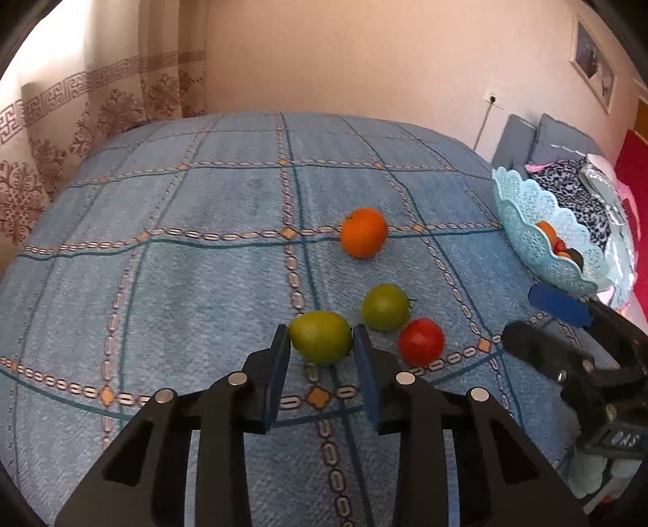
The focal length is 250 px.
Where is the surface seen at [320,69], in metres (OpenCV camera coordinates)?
(-0.002, -0.878, 0.851)

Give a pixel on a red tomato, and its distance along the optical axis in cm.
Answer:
[421, 342], 12.8 cm

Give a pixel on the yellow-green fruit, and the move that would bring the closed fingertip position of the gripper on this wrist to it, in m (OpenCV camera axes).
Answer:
(321,337), offset (0.000, -0.002, -0.016)

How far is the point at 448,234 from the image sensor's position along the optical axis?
231mm

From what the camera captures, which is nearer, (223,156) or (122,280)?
(122,280)

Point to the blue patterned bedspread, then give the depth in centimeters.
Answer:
(182, 283), 15.3 centimeters

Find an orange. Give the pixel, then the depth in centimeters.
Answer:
(363, 232), 17.2 centimeters

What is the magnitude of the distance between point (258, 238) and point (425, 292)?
0.138 m

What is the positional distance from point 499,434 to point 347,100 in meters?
1.253

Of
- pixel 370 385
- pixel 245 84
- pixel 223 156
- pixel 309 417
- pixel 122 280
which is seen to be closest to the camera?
pixel 370 385

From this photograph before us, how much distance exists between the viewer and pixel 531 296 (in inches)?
5.32

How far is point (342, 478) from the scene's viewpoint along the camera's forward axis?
9.2 centimetres

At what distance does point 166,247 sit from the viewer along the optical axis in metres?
0.169

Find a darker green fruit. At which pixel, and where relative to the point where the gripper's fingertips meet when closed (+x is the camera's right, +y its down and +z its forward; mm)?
[385, 306], offset (38, -12, 10)

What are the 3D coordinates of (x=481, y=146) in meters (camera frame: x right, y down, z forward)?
(1.004, -0.758, 1.185)

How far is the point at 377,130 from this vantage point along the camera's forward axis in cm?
42.9

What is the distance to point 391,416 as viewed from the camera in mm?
65

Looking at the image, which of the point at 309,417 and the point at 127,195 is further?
the point at 127,195

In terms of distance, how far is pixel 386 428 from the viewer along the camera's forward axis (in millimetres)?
64

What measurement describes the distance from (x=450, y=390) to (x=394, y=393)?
87mm

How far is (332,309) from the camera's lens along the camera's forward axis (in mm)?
160

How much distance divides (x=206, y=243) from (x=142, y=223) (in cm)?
7.6

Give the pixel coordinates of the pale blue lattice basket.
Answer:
[527,238]
